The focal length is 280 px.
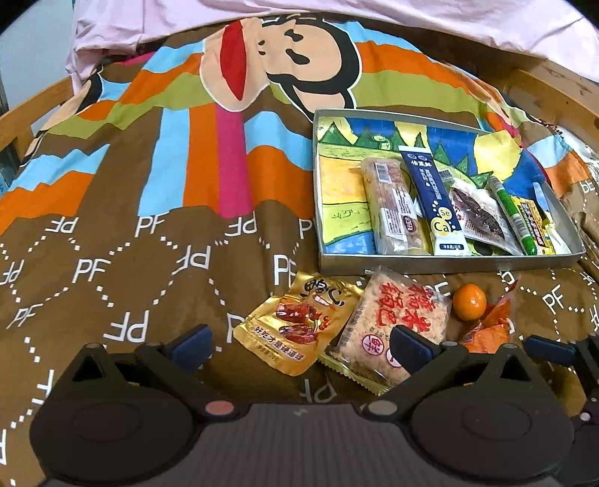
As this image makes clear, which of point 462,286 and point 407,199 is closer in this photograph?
point 462,286

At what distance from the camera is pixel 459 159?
351mm

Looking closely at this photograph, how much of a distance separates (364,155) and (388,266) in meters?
0.183

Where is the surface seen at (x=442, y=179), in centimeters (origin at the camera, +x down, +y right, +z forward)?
(-10.0, 17.4, 30.2)

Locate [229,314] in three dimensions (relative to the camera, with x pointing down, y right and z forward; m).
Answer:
(0.040, -0.053, 0.198)

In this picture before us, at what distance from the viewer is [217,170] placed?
0.298m

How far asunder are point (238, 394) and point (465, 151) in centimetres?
44.8

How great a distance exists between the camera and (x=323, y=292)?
0.217 metres

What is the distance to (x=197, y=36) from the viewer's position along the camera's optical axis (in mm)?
395

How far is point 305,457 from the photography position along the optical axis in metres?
0.044

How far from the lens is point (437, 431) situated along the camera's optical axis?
0.153 ft

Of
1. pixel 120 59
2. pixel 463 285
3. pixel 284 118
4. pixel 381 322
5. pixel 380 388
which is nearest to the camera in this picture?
pixel 380 388

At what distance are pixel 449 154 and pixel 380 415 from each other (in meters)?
0.413

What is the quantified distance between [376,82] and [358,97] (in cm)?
5.4

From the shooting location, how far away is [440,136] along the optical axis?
367 millimetres

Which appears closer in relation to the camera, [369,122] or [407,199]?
[407,199]

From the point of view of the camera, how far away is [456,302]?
0.710 feet

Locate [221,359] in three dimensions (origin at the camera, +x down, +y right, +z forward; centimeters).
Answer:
(6.4, -5.2, 16.6)

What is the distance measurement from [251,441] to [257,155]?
27.4 centimetres

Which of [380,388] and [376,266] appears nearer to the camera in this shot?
[380,388]

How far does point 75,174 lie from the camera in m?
0.231

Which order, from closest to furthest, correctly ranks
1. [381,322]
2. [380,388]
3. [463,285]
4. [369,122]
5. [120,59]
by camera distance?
1. [380,388]
2. [381,322]
3. [463,285]
4. [369,122]
5. [120,59]

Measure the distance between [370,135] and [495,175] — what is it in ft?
0.674
